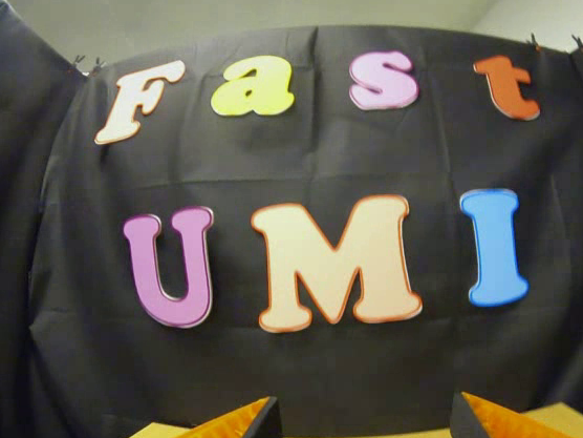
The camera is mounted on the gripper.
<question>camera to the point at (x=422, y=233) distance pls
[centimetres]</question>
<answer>about 69.4 cm</answer>
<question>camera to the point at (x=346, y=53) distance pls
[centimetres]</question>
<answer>about 87.0 cm</answer>
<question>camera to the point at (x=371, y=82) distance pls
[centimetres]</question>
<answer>about 83.4 cm</answer>
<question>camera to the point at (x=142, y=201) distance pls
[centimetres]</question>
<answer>about 83.4 cm</answer>
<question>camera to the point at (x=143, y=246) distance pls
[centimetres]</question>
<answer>about 79.1 cm</answer>
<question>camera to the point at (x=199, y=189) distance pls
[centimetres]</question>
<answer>about 81.0 cm</answer>
